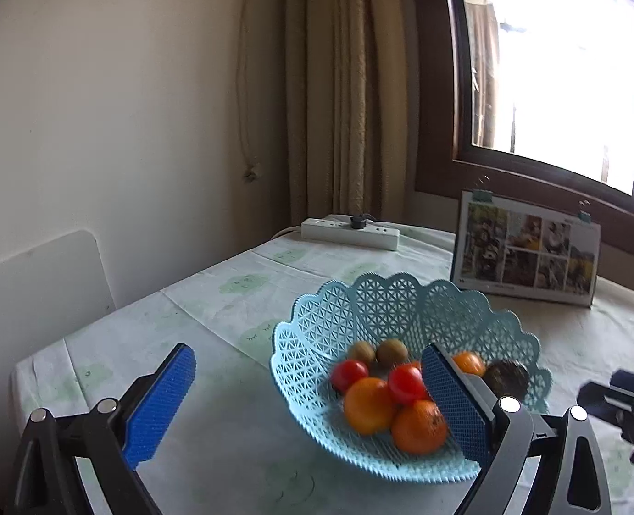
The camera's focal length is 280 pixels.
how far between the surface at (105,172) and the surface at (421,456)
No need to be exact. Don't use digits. Sixty-eight centimetres.
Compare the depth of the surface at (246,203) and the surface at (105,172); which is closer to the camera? The surface at (105,172).
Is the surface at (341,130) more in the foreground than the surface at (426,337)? No.
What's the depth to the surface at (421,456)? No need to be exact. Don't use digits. Fourteen centimetres.
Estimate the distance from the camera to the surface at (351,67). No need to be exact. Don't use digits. Sixty-four centimetres.
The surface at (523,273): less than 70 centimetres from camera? Yes.
